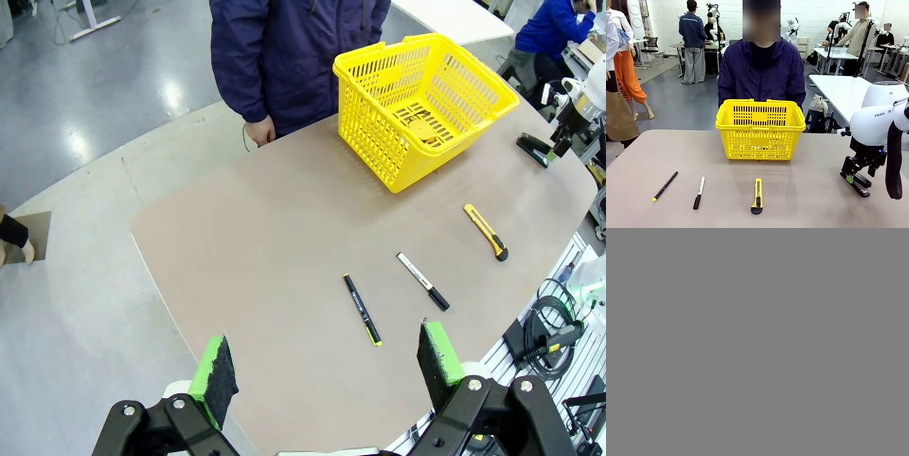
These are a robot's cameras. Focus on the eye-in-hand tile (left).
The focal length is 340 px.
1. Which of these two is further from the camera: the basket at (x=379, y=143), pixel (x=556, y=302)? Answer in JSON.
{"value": "pixel (x=556, y=302)"}
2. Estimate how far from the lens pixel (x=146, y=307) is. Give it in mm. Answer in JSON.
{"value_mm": 1370}
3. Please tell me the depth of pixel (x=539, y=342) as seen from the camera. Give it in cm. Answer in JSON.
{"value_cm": 69.7}
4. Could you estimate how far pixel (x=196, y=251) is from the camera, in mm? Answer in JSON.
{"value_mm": 583}
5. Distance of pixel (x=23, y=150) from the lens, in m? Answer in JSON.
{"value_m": 1.655}
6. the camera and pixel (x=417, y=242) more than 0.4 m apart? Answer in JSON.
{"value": true}
